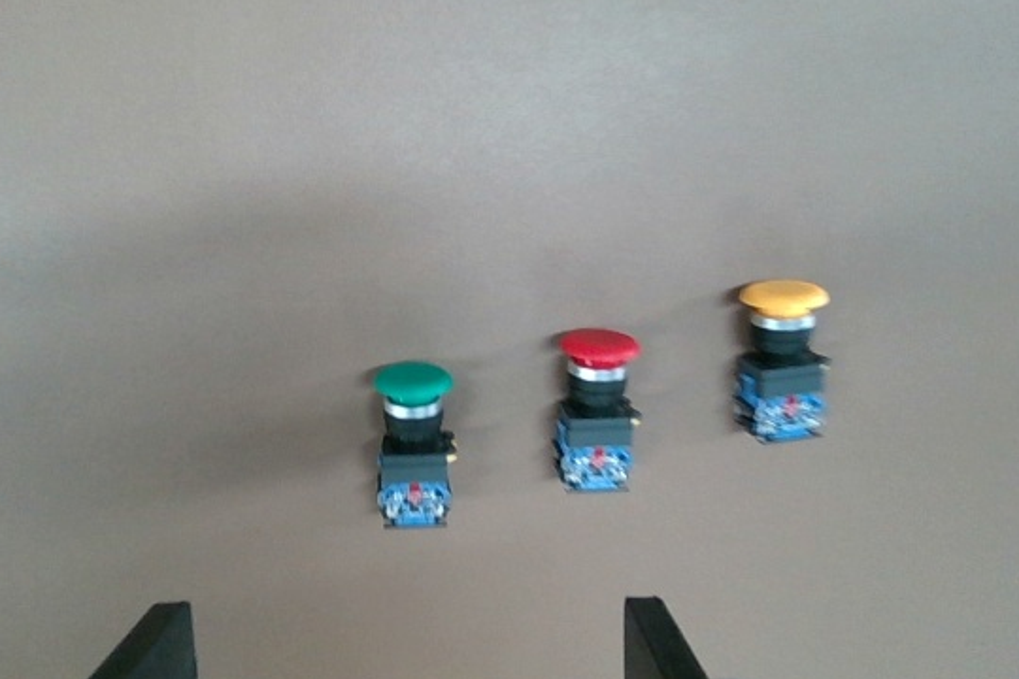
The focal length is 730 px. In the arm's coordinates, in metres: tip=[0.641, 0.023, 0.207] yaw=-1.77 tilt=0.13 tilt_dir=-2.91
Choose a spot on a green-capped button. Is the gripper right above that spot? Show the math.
Green-capped button: pixel (404, 381)
Where the gripper would land: (408, 382)
Error right in the image ≈ -0.002 m
Error up in the image ≈ 0.000 m
Image right, in the arm's axes = (cos(yaw), sin(yaw)) = (cos(-1.77), sin(-1.77)) = (-0.198, -0.980)
Image up, in the arm's axes = (-sin(yaw), cos(yaw)) = (0.980, -0.198)
Move = error right * image right + error up * image up = -0.002 * (-0.198, -0.980) + 0.000 * (0.980, -0.198) = (0.000, 0.002) m
Goal = tip + move = (0.641, 0.023) + (0.000, 0.002) = (0.641, 0.025) m
Distance to move = sqrt(0.000^2 + 0.002^2) = 0.002 m
Lined up (within 0.02 m)? 0.002 < 0.02, so yes
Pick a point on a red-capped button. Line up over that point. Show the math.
Red-capped button: pixel (597, 347)
Where the gripper would land: (408, 382)
Error right in the image ≈ 0.090 m
Error up in the image ≈ 0.014 m
Image right, in the arm's axes = (cos(yaw), sin(yaw)) = (cos(-1.77), sin(-1.77)) = (-0.198, -0.980)
Image up, in the arm's axes = (-sin(yaw), cos(yaw)) = (0.980, -0.198)
Move = error right * image right + error up * image up = 0.090 * (-0.198, -0.980) + 0.014 * (0.980, -0.198) = (-0.004, -0.091) m
Goal = tip + move = (0.641, 0.023) + (-0.004, -0.091) = (0.637, -0.068) m
Distance to move = sqrt((-0.004)^2 + (-0.091)^2) = 0.091 m
Lined up already (within 0.02 m)? 0.091 >= 0.02, so no
